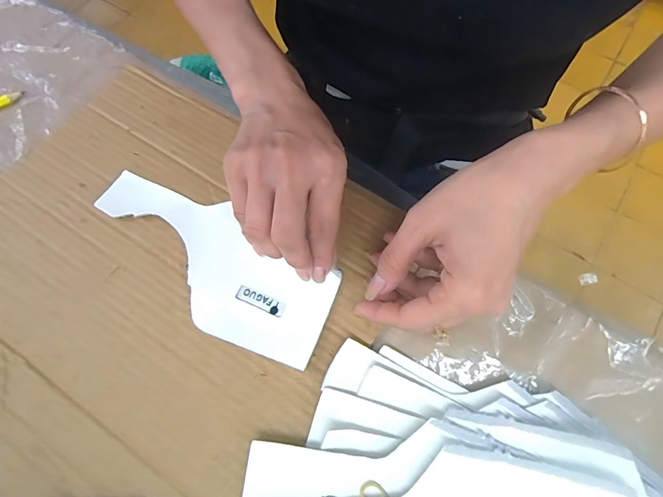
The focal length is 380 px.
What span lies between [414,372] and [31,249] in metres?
0.281

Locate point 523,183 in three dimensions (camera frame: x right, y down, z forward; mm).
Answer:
(101, -34, 201)

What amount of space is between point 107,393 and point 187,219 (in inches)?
4.85

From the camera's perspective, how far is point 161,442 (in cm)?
22.9

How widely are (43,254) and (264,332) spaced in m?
0.171

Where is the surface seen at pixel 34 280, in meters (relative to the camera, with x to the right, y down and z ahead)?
(-0.207, 0.023, 0.267)

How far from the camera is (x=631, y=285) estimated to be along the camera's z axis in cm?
104.3

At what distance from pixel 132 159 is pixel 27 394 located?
0.577 ft

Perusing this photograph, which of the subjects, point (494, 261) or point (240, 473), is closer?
point (494, 261)

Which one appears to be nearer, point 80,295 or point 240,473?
point 240,473

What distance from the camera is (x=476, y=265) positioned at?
195mm

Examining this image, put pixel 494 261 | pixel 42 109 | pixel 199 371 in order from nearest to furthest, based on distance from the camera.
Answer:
pixel 494 261 → pixel 199 371 → pixel 42 109

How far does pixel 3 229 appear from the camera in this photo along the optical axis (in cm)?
28.0

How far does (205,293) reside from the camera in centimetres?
25.7

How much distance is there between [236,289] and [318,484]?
5.05 inches

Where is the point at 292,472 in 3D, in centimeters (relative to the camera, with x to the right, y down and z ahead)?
(-2.2, 12.7, 21.5)

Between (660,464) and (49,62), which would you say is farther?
(49,62)

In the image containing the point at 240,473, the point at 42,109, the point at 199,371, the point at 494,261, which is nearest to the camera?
the point at 494,261

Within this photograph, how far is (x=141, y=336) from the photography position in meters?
0.253

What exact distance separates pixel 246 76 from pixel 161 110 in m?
0.105

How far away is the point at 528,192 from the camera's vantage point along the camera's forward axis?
0.661 feet

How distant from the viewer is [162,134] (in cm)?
31.2

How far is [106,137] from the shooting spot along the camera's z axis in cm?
31.0
